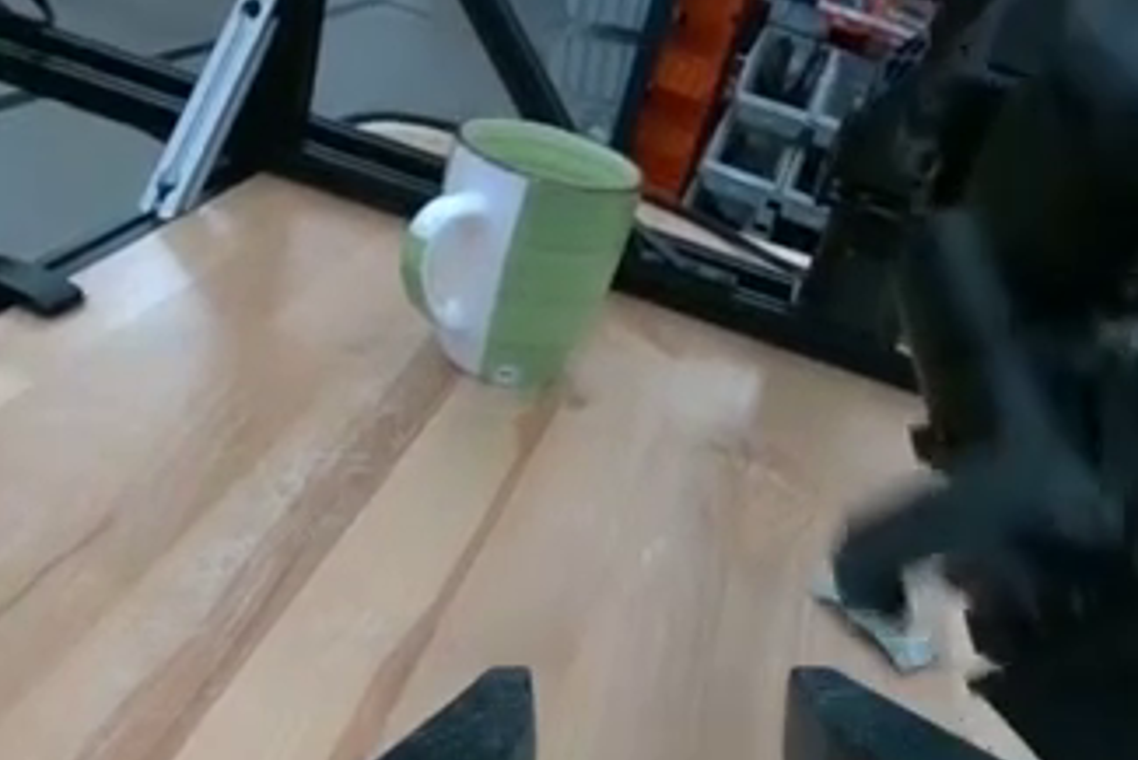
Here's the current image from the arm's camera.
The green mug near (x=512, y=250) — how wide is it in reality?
9.2 centimeters

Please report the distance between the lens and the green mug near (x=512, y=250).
48.4 centimeters

